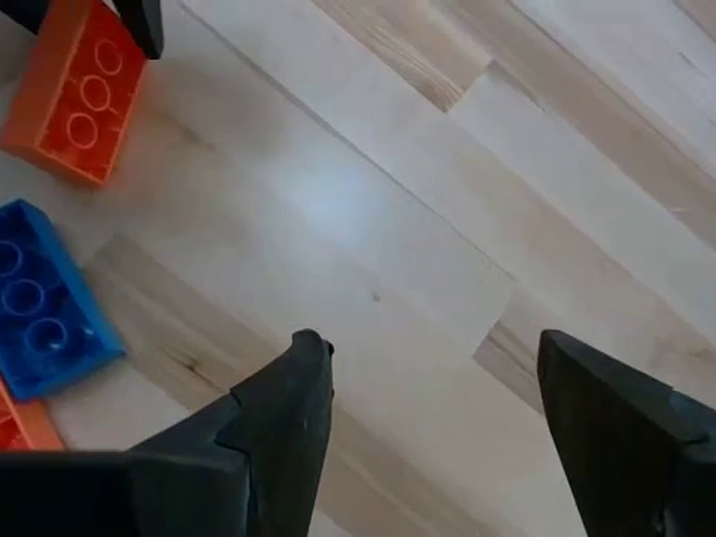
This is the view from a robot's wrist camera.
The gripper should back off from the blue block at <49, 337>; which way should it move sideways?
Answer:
Right
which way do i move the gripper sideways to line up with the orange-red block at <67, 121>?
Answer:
Left
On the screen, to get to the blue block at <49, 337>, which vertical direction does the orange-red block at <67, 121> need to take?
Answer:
Down
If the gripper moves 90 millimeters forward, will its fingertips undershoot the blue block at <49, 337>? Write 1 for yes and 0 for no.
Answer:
0
